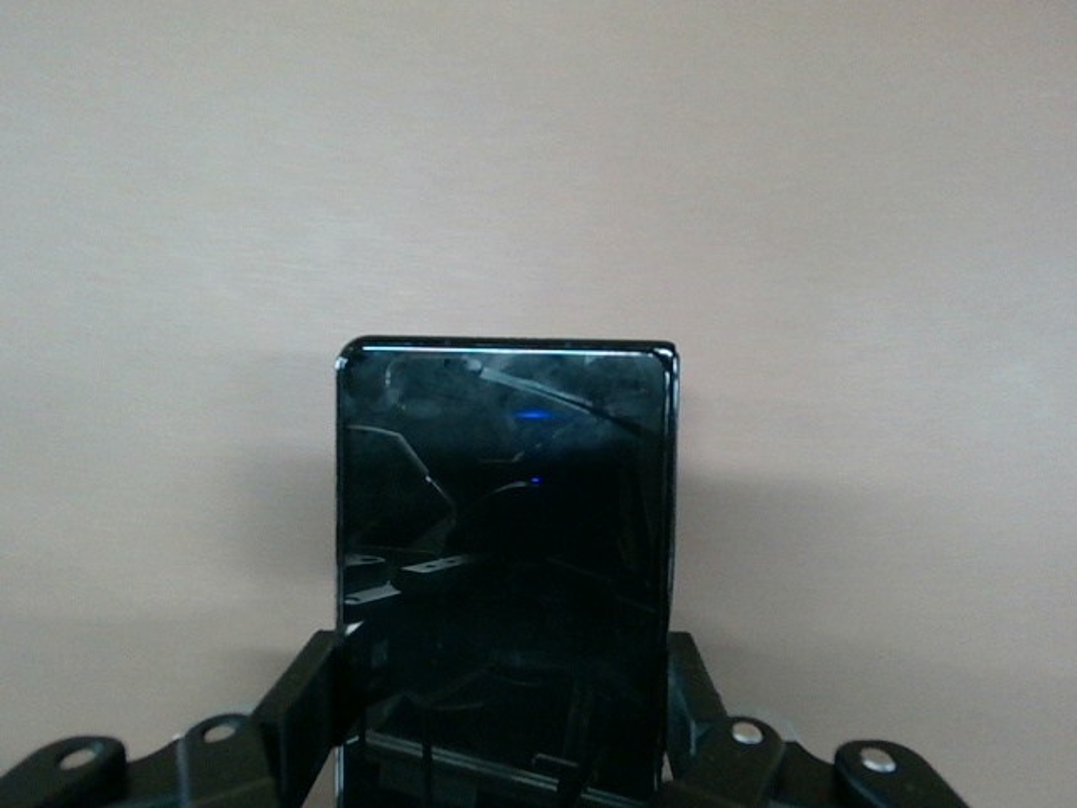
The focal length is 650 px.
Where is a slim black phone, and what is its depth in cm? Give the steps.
Position in the image: (507, 467)
Endpoints: (339, 572), (670, 572)
Size in the image = 670 - 339 = 331 px
True size: about 6.9 cm
Distance = focal length * true size / size in the image = 650 * 6.9 / 331 = 13.5 cm
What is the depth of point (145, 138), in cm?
16.6
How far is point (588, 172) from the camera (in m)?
0.176
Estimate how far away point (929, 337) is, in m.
0.186
